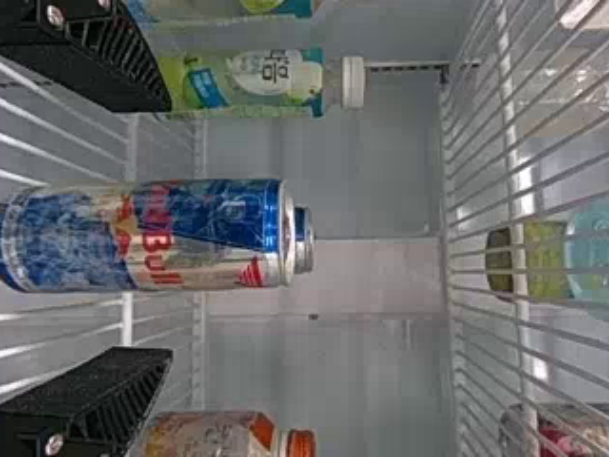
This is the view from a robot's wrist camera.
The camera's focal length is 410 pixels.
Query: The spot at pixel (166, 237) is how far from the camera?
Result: Roughly 174mm from the viewpoint.
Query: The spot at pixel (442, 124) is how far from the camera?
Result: Roughly 450mm from the viewpoint.
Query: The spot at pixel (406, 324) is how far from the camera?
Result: Roughly 451mm from the viewpoint.
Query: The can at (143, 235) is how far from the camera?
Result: Roughly 175mm from the viewpoint.
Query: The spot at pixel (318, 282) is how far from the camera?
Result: Roughly 459mm from the viewpoint.
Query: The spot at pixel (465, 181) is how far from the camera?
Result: Roughly 374mm from the viewpoint.
